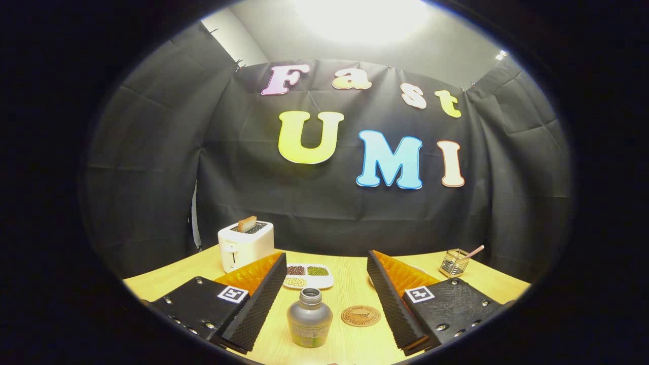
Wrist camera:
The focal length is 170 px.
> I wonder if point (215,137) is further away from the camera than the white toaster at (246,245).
Yes.
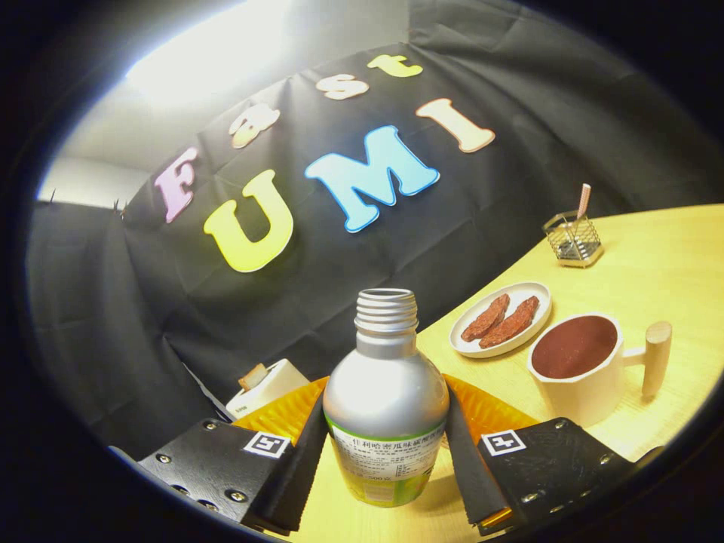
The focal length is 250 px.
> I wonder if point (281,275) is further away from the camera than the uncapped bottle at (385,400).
Yes.
